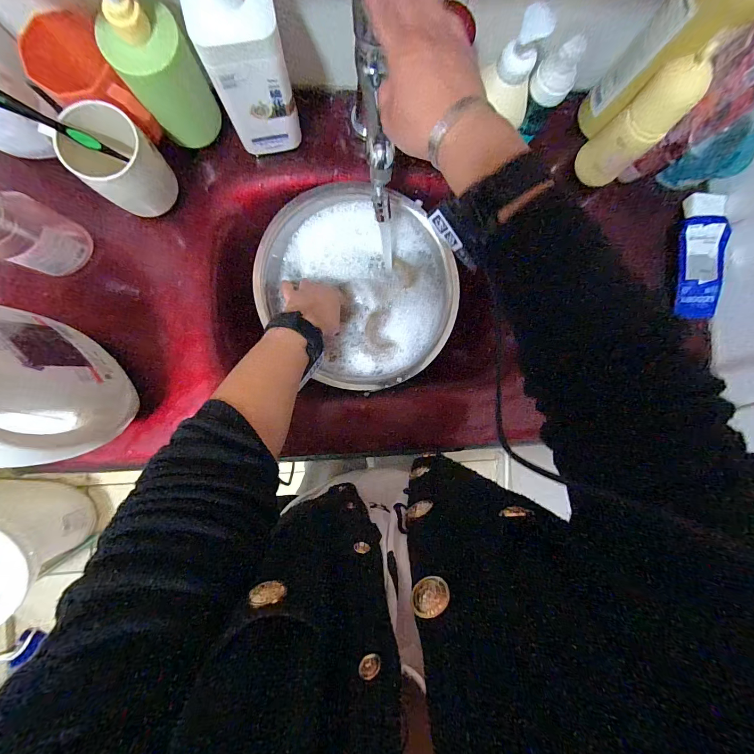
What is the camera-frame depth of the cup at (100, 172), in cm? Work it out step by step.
Opposite edges: (64, 108), (164, 215)
Actual size across the view ≈ 17.3 cm
Apparent size = √((164 - 64)² + (215 - 108)²) = 146 px
Focal length ≈ 350 px
Depth = focal length × actual size / apparent size = 350 × 17.3 / 146 = 41.5 cm
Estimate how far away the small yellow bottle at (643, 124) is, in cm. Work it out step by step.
Opposite edges: (579, 181), (713, 50)
Actual size across the view ≈ 22.6 cm
Apparent size = √((713 - 579)² + (181 - 50)²) = 187 px
Depth = focal length × actual size / apparent size = 350 × 22.6 / 187 = 42.3 cm
